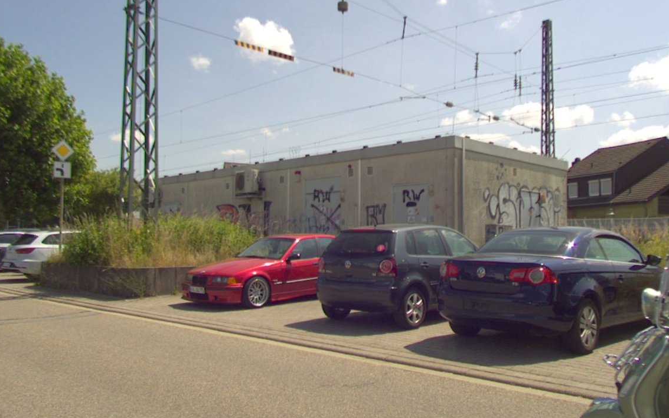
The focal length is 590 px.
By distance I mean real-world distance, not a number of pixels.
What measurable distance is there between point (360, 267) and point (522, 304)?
8.62 feet

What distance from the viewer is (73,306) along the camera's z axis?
11.8m

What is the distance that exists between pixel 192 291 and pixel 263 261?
55.9 inches

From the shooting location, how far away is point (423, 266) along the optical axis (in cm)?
723

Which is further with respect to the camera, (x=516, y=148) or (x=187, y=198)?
(x=187, y=198)

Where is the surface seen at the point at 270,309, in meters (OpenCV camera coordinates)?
(-1.15, 1.79, 10.73)

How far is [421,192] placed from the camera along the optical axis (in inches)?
574

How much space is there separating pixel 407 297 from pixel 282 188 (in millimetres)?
10847

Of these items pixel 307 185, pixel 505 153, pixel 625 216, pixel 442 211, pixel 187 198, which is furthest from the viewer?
pixel 625 216

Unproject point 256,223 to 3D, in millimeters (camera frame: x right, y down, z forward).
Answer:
(-2548, 470, 19390)

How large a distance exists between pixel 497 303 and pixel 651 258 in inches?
110

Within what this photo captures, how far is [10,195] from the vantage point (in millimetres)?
23551

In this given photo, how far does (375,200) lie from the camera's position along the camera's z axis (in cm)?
1566

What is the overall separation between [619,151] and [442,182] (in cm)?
3315

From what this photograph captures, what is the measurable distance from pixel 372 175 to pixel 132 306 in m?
7.21

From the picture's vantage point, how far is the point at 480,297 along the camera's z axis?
6622 millimetres

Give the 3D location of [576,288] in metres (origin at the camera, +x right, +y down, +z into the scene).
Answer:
(2.56, 0.82, 6.22)

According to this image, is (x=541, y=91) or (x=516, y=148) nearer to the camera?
(x=516, y=148)

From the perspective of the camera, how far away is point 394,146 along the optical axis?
15230 millimetres

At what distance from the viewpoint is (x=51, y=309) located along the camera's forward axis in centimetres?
1137

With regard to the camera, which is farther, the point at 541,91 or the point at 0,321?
the point at 541,91

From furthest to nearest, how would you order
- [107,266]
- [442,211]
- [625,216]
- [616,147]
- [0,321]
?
[616,147] → [625,216] → [442,211] → [107,266] → [0,321]

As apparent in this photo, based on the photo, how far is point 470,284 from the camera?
6864 millimetres
